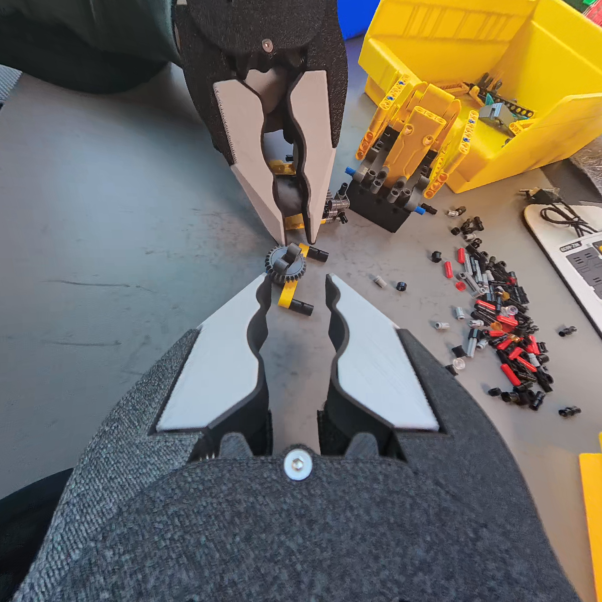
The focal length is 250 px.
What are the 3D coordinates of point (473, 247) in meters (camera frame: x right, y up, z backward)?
(0.162, 0.050, -0.236)

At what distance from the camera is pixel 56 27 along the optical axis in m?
0.198

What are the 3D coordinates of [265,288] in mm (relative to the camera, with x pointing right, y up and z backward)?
(-17, 6, -122)

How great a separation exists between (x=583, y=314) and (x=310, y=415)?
0.284 m

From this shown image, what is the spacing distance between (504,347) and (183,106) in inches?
13.92

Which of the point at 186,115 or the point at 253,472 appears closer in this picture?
the point at 253,472

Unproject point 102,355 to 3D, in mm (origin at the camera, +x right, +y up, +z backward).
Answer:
(-110, -30, -140)

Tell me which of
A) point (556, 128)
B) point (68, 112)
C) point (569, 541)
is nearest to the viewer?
point (569, 541)

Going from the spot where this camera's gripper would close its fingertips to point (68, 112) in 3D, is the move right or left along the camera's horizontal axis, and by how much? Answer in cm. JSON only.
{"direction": "left", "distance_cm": 19.0}

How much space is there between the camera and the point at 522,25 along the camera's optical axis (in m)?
0.365

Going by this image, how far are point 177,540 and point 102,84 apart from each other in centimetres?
32.4

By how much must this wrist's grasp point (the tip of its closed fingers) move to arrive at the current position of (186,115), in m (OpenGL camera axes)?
(-0.107, 0.159, -0.083)

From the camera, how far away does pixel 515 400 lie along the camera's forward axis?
0.179 metres

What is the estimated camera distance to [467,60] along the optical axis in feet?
1.206

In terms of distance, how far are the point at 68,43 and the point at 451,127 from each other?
33.2 centimetres

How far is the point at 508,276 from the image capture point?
0.233 meters

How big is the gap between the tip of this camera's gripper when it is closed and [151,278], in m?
0.098

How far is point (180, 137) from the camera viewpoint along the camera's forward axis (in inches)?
8.77

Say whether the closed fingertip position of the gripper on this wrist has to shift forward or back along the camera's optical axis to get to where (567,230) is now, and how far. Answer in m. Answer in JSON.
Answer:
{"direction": "forward", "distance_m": 0.134}

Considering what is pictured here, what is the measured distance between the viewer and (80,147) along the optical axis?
0.637 ft

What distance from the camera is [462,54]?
0.355 meters

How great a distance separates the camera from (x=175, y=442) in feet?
0.194

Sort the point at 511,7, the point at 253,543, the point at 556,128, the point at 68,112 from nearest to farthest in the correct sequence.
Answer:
the point at 253,543, the point at 68,112, the point at 556,128, the point at 511,7

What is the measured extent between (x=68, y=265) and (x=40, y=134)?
122 mm

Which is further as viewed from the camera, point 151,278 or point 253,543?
point 151,278

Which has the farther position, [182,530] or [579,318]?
[579,318]

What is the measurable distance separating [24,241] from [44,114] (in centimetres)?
12.3
